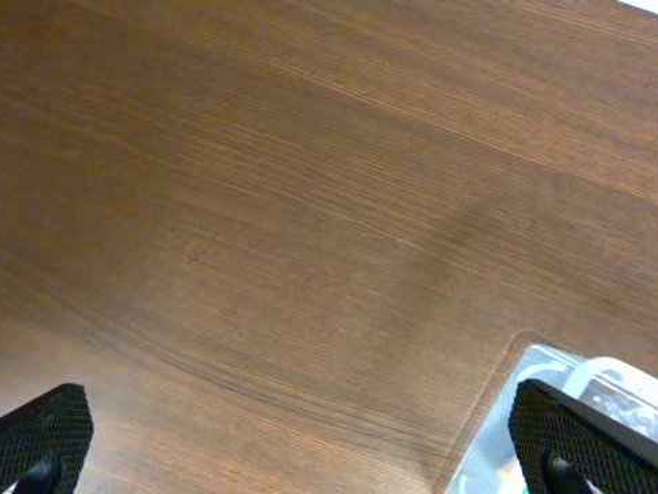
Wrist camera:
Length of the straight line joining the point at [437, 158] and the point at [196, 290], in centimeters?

I'd say 23.3 cm.

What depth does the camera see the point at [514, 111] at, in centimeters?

The depth is 38.2 cm.

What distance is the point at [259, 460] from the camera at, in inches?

Its depth is about 14.8 in.

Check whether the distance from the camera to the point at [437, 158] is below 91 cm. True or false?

True.

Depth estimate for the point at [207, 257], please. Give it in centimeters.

Looks like 37.7 cm.

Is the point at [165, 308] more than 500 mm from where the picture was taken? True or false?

False.

